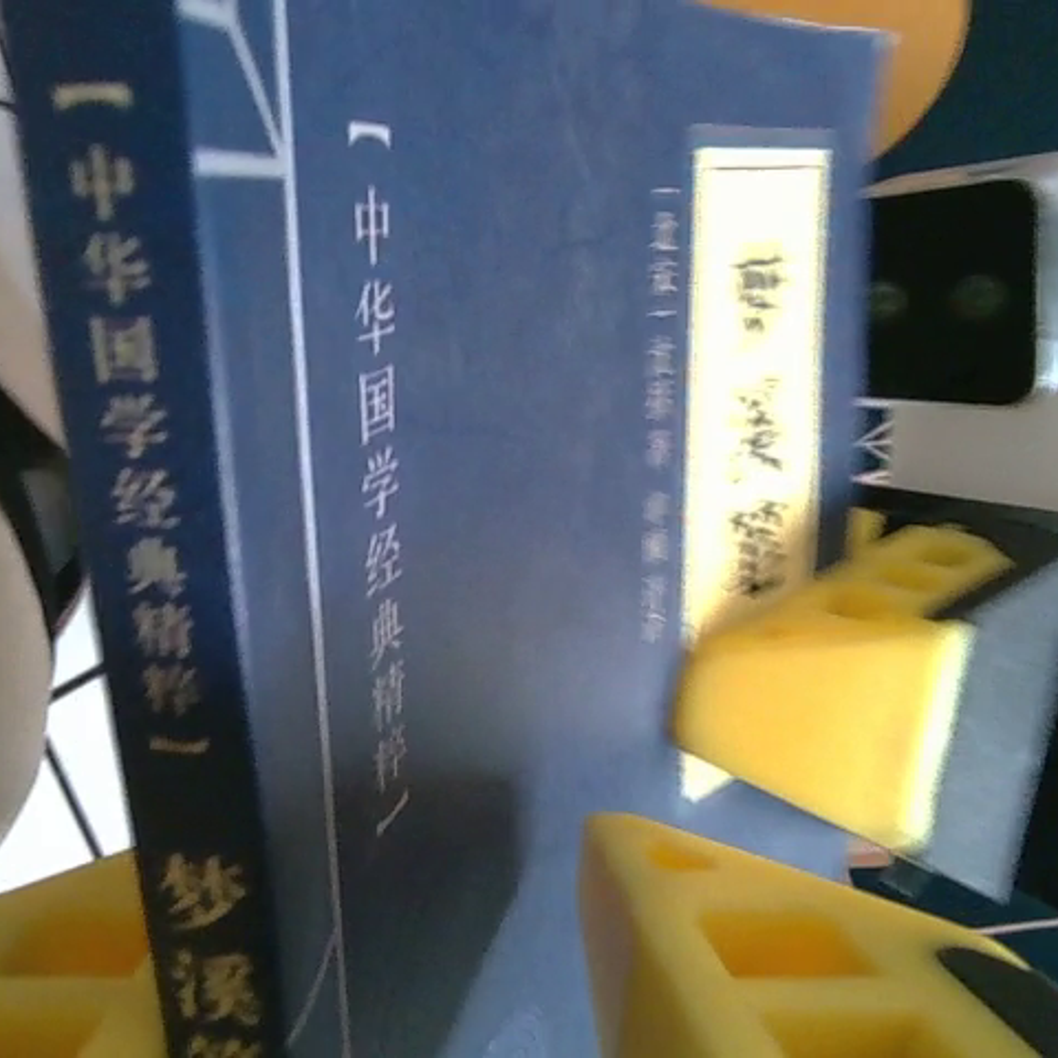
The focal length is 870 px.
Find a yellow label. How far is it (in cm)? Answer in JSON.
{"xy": [761, 197], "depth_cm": 11.5}
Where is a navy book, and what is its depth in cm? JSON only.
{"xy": [457, 325], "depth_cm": 7.5}
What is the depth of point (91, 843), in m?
0.28
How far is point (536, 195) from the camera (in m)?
0.08
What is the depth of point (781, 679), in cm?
12.2
